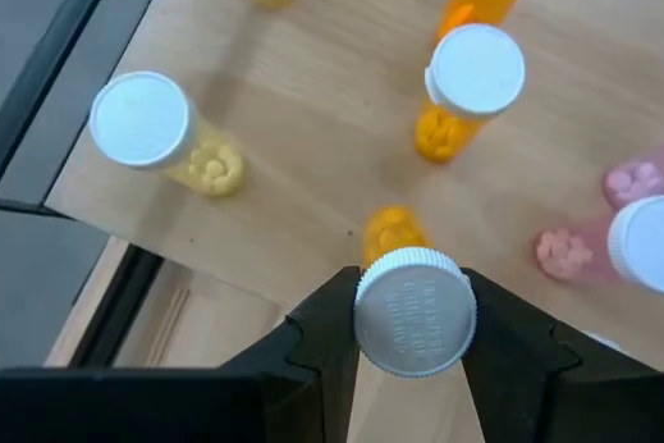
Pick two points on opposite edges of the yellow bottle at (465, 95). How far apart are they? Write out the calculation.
Real span ~ 2.2 cm
Edge pixels: (431, 61), (489, 119)
Span in pixels = sqrt((489 - 431)**2 + (119 - 61)**2) = 82 px
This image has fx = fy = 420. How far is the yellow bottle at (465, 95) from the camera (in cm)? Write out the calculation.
Depth = focal length * real span / span in pixels = 420 * 2.2 / 82 = 11.3 cm
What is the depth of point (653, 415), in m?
0.040
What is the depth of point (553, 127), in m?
0.172
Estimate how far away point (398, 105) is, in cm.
17.2
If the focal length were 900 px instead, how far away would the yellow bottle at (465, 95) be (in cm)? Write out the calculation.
Depth = focal length * real span / span in pixels = 900 * 2.2 / 82 = 24.1 cm
